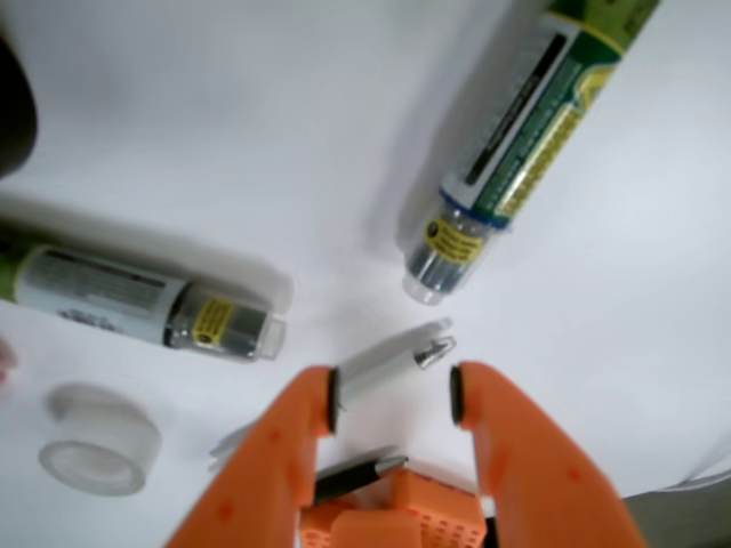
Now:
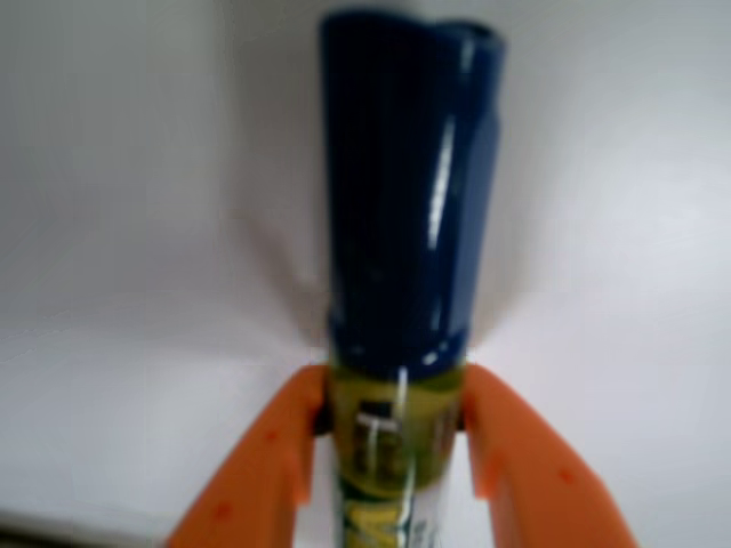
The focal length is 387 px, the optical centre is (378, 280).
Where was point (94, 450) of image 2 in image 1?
[219, 135]
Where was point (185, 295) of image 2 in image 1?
out of view
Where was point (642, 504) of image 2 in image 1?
[666, 242]
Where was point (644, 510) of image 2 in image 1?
[668, 251]
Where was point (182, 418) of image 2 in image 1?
[303, 96]
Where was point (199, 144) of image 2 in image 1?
out of view
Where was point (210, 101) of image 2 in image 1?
out of view
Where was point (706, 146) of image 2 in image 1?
out of view
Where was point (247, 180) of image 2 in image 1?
out of view
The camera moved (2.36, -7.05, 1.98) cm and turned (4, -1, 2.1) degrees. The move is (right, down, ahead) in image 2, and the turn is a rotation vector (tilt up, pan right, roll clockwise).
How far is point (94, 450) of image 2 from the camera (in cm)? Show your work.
In image 1: (219, 135)
Lens distortion: small
Corrected for the turn = (219, 135) rotated by (-4, 1, -2.1) degrees = (226, 172)
Shift in y = 172 - 450 = -278 px
Pixels from centre = 172 - 280 = -108 px
Depth = (focal length * move down - pixels from centre * move ahead) / shift = (387 * (-7.05) - (-108) * 1.98) / (-278) = (-2728.35 - (-213.84)) / (-278) = -2514.51 / (-278) = 9.0 cm
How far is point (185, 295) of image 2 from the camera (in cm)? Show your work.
In image 1: out of view, so can't triangulate
Depth by eye: about 7.4 cm
